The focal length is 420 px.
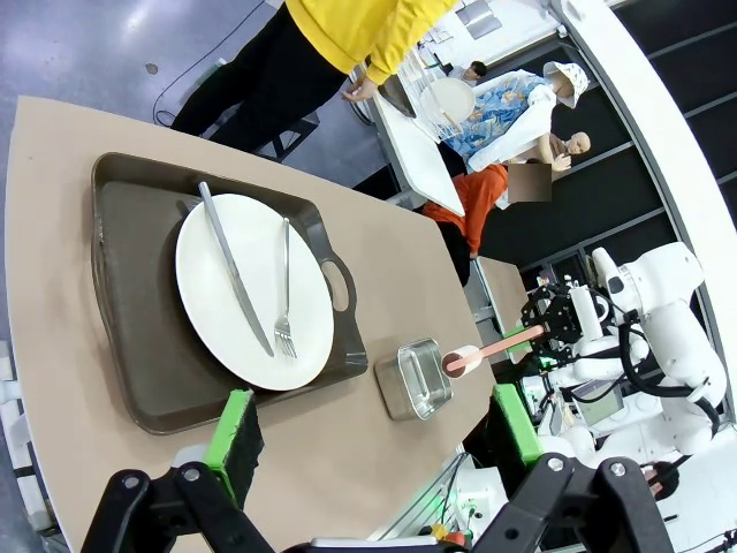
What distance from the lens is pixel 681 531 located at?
7.281ft

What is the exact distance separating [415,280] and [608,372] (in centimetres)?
153.4

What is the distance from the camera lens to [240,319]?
461mm

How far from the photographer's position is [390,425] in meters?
0.659

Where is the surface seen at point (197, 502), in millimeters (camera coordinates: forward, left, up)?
(86, 41, -53)

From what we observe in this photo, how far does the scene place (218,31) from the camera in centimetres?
206.6

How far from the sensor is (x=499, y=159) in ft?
6.528

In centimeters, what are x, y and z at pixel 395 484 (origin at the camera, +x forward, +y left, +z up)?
(60.1, -4.3, -31.5)

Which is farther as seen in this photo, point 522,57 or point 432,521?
point 522,57

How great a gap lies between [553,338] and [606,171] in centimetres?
437.5

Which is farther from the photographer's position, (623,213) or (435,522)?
(623,213)

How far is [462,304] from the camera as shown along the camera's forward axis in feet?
4.001

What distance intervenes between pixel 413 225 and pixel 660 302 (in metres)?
0.698

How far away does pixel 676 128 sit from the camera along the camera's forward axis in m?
3.393

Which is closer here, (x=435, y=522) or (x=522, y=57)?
(x=435, y=522)

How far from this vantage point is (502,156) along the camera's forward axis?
196.4 cm

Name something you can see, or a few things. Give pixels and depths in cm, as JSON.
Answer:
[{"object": "tray", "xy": [126, 287], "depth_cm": 36.0}]

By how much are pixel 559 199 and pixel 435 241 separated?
12.538 ft
